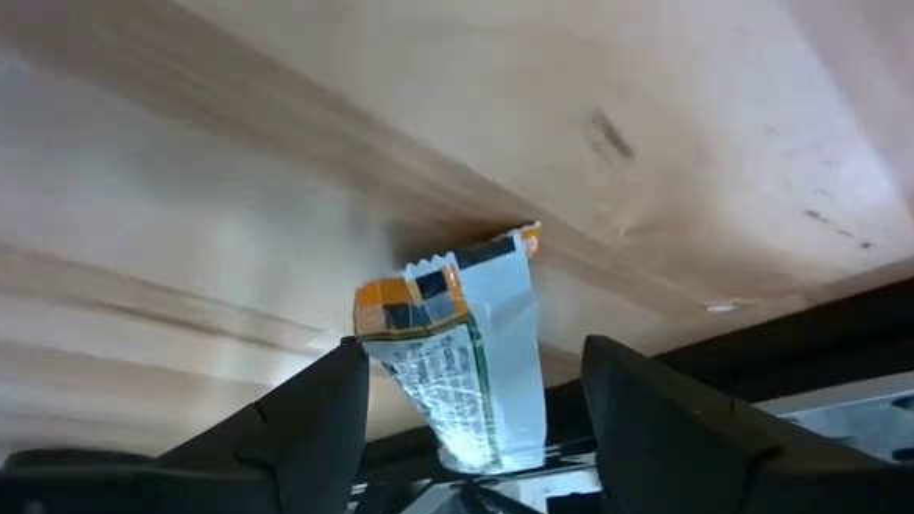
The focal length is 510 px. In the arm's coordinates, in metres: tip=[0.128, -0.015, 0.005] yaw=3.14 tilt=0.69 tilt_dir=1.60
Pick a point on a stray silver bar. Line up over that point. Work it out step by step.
Stray silver bar: at (461, 361)
Spot straight below the gripper: (488, 363)
Gap right in the picture ≈ -0.006 m
Gap up in the picture ≈ 0.004 m
Picture right, in the arm's axes = (cos(yaw), sin(yaw)) = (cos(3.14), sin(3.14)) = (-1.000, 0.002)
Picture up, in the arm's axes = (-sin(yaw), cos(yaw)) = (-0.002, -1.000)
Move = gap right * picture right + gap up * picture up = -0.006 * (-1.000, 0.002) + 0.004 * (-0.002, -1.000) = (0.006, -0.004) m
Goal = tip + move = (0.128, -0.015) + (0.006, -0.004) = (0.134, -0.019) m
Distance to move = sqrt(0.006^2 + (-0.004)^2) = 0.007 m
Lined up before the move (within 0.02 m)? 0.007 < 0.02, so yes
